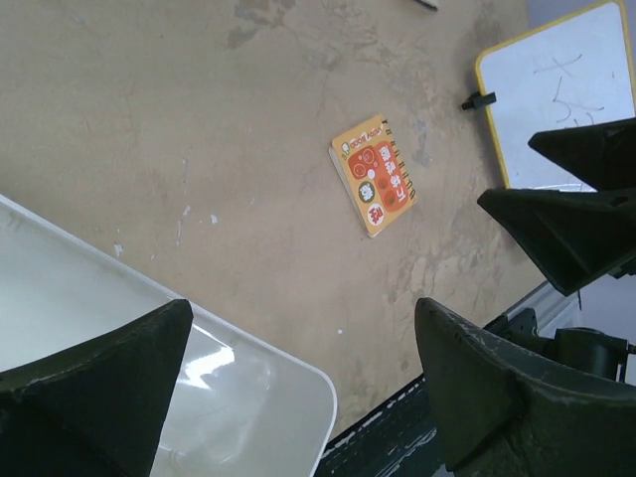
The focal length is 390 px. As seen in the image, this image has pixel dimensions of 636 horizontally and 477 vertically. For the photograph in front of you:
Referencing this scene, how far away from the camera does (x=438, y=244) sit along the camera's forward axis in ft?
1.57

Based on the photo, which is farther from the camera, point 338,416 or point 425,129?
point 425,129

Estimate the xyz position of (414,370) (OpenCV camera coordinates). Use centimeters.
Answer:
(10.7, 14.9, 44.7)

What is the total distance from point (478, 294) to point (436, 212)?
14.4 centimetres

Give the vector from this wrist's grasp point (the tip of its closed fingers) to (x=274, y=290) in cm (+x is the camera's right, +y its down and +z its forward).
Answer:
(-3.3, 1.7, 18.4)

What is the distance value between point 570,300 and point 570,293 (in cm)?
59.0

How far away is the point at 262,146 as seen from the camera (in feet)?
1.07

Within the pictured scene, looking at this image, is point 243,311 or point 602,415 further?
point 243,311

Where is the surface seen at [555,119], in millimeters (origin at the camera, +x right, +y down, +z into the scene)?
(316, -166, 521)

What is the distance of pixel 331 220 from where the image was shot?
372 millimetres

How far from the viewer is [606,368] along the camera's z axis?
0.43 meters

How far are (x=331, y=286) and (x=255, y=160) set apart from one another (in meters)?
0.14

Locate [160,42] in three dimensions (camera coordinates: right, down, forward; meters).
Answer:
(-0.118, -0.144, 0.277)

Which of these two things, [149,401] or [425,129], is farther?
[425,129]

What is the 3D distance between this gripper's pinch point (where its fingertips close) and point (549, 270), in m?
0.17

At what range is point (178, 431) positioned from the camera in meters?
0.28

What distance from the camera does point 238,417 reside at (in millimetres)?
309

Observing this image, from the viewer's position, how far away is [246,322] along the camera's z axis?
1.035 ft

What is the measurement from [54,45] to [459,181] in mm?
442

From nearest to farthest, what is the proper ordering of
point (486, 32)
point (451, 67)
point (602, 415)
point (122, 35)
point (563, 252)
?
point (602, 415) < point (563, 252) < point (122, 35) < point (451, 67) < point (486, 32)

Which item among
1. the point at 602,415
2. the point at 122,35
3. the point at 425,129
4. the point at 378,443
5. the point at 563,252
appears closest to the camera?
the point at 602,415

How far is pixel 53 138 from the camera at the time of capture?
0.24 m

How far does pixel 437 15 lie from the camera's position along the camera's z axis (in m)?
0.48

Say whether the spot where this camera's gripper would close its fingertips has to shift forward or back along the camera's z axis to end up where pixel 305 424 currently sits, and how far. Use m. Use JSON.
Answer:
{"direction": "forward", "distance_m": 0.128}

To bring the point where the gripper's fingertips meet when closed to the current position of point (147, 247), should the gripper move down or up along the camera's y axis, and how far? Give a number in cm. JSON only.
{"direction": "up", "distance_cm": 2.1}

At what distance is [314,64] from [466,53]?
0.906ft

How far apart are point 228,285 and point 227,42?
19.5cm
